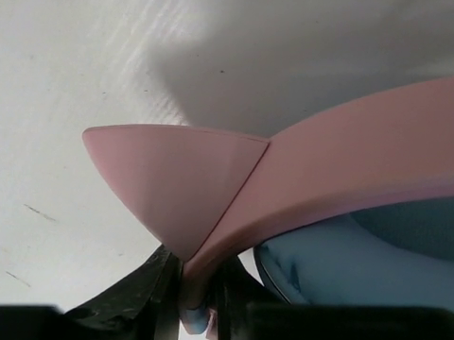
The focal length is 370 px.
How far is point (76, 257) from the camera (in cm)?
20.3
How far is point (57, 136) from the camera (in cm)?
15.6
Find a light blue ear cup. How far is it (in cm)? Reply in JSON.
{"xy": [403, 259], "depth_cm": 9.7}
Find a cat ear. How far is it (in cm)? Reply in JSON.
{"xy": [171, 178], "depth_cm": 10.3}
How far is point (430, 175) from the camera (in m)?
0.068
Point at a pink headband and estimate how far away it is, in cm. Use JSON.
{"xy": [365, 164], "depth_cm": 7.6}
